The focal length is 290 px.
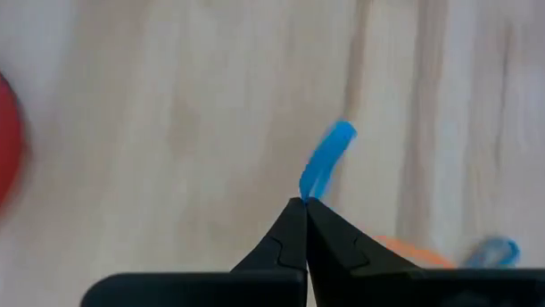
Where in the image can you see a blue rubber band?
[326,160]

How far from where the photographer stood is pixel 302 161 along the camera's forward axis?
19.1 centimetres

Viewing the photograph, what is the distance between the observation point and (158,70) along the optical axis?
188 millimetres

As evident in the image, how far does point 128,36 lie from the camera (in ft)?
0.621

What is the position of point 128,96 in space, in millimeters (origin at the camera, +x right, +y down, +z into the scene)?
(-91, -36, 184)

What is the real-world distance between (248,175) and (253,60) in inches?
3.07

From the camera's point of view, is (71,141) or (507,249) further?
(507,249)

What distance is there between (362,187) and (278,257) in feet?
0.470

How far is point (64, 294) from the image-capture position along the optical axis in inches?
6.49

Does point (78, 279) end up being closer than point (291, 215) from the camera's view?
No

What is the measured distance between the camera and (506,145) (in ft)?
0.684

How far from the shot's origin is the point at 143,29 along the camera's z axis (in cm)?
19.1

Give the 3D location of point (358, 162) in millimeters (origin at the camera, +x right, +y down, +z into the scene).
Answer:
(58, 6, 194)

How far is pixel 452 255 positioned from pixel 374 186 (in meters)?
0.072

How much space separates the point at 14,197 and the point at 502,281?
0.225 metres

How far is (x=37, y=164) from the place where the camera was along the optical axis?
17.3cm

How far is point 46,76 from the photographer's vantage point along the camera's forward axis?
0.591ft
